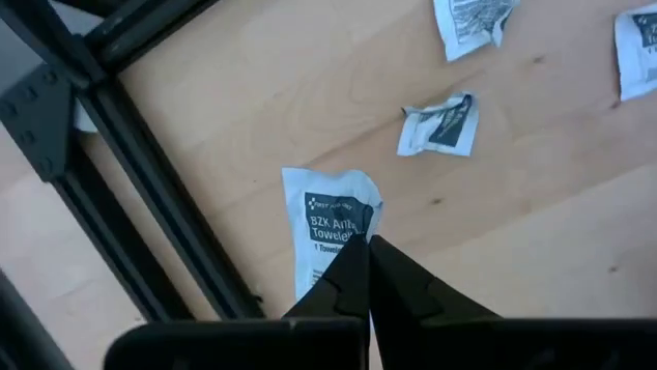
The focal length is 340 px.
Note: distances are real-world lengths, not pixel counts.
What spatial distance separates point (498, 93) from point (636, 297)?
15.8 centimetres

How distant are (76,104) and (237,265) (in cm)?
14.9

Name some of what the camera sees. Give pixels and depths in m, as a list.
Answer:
- white towelette packet [330,228]: 0.131 m

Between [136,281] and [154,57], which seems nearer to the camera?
[154,57]

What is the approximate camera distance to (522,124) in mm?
195

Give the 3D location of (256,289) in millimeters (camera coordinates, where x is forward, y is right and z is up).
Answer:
(249, -54, -78)

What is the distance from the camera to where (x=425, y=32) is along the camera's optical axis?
0.19 m

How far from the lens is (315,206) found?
13.3cm

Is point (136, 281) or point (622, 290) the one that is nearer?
point (622, 290)

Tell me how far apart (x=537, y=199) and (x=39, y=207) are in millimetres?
361

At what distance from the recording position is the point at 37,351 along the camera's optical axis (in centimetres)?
30.4

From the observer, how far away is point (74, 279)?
0.28 m

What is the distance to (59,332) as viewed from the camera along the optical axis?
293 mm

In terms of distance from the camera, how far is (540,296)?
21.7 cm

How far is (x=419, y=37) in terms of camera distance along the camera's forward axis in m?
0.19

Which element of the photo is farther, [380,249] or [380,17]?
[380,17]

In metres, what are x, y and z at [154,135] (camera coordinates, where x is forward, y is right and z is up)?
(0.232, -0.120, 0.034)

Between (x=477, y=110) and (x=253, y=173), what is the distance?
14.6cm
